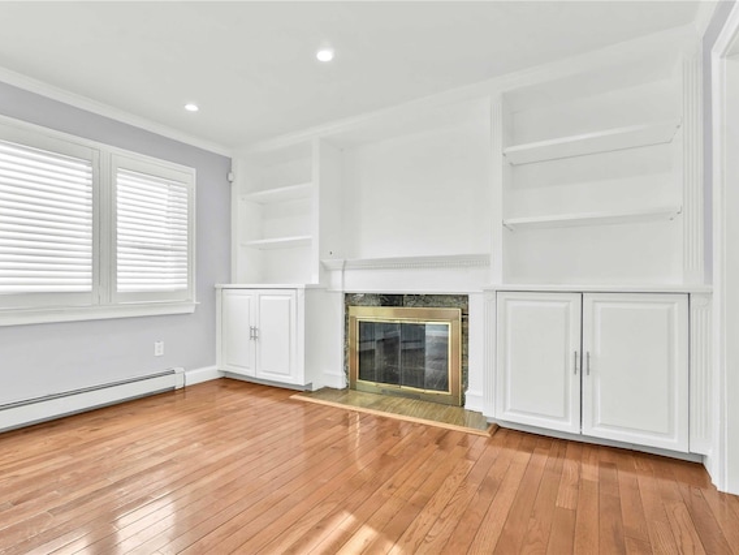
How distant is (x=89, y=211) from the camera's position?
10.6 feet

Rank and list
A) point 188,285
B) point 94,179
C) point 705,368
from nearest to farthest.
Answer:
point 705,368 < point 94,179 < point 188,285

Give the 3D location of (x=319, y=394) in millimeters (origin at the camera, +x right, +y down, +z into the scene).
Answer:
(-450, 1048, 3632)

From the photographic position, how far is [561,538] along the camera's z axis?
62.2 inches

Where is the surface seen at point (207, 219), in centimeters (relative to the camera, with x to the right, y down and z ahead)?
(-167, -60, 416)

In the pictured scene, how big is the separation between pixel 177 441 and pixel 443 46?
298 cm

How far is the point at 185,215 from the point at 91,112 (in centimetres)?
109

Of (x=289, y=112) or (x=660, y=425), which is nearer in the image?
(x=660, y=425)

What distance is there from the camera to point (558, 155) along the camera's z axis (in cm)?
291

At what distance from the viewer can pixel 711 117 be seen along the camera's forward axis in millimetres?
2123

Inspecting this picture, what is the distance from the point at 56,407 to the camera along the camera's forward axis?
2.98m

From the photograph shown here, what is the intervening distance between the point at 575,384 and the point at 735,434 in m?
0.75

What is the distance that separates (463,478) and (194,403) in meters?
2.36

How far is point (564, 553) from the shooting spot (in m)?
1.49

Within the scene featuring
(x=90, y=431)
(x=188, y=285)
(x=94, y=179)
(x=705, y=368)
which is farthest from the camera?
(x=188, y=285)

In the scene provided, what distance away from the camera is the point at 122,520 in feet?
5.64

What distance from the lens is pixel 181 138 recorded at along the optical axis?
3.90m

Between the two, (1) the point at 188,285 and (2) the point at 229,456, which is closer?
(2) the point at 229,456

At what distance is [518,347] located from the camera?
2.66 metres

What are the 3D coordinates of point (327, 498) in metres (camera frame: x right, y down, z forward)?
(-0.20, 1.03, 1.89)

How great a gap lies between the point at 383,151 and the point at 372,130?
27 centimetres

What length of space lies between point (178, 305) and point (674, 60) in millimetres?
4246

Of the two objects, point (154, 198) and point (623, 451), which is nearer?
point (623, 451)
